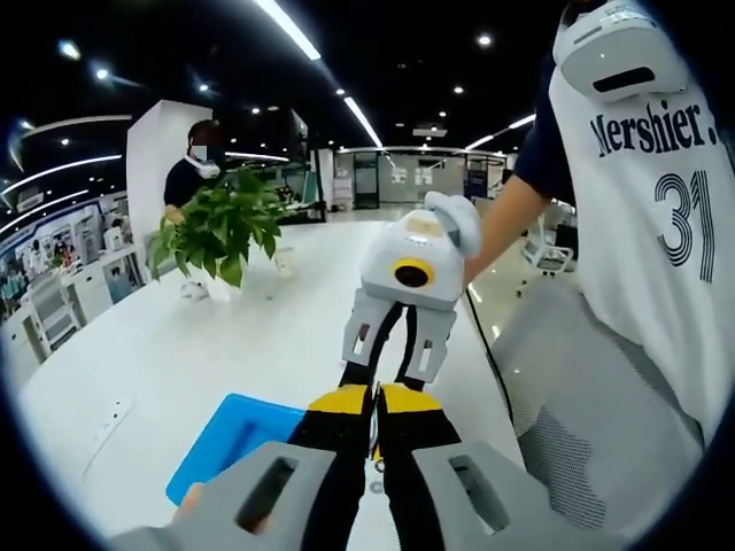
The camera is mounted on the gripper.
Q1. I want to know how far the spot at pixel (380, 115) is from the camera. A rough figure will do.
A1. Around 408 centimeters.

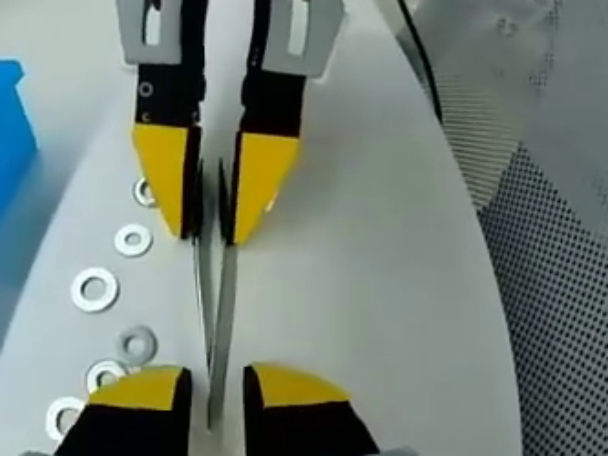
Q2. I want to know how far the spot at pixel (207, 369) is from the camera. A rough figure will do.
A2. Around 13 centimeters.

